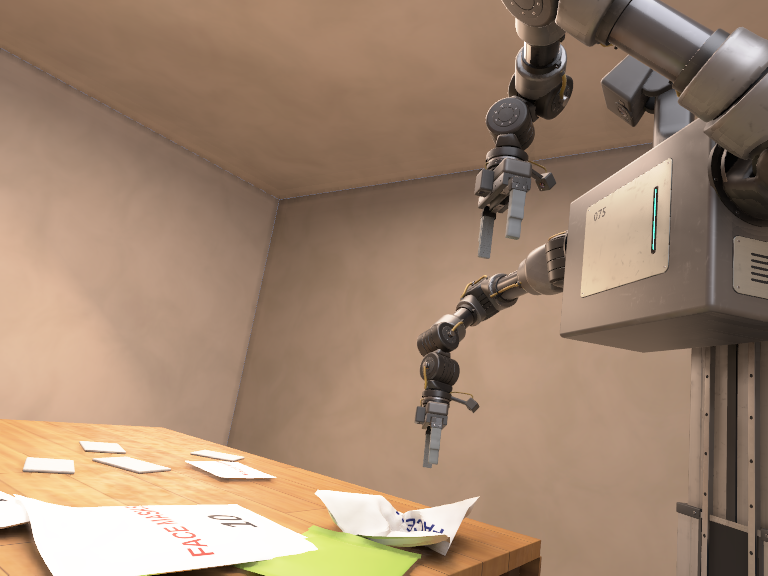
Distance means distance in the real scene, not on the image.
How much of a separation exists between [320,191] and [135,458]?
9.341ft

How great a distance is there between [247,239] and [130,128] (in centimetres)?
114.3

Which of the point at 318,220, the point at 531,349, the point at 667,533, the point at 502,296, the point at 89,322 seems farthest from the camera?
the point at 318,220

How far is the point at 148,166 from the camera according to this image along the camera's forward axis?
3.38 meters

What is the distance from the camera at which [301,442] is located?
11.362 ft

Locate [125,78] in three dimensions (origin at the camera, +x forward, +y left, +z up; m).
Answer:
(2.825, 1.445, 1.171)

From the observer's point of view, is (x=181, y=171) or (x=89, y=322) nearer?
(x=89, y=322)

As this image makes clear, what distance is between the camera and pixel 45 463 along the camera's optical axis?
46.18 inches

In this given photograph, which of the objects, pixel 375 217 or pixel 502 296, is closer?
pixel 502 296

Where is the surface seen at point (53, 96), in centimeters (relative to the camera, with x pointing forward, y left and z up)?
(292.6, 191.4, 110.9)

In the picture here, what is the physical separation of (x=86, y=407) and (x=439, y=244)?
2.39 m

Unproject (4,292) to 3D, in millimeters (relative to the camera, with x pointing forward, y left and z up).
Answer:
(2734, 2053, -24)

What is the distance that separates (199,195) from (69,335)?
1.29 metres

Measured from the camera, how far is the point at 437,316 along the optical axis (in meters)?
3.10

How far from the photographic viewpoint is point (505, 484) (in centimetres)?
260.5

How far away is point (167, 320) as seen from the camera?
3.49 meters

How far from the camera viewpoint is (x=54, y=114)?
2931 millimetres

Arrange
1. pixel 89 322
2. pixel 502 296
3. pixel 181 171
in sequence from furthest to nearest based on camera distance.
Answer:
1. pixel 181 171
2. pixel 89 322
3. pixel 502 296

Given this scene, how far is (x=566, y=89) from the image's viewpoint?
82.8 cm

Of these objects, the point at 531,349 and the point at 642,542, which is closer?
the point at 642,542

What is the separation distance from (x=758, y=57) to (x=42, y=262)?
3.32m

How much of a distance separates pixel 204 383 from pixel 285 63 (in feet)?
7.72

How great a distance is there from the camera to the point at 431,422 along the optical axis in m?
1.10
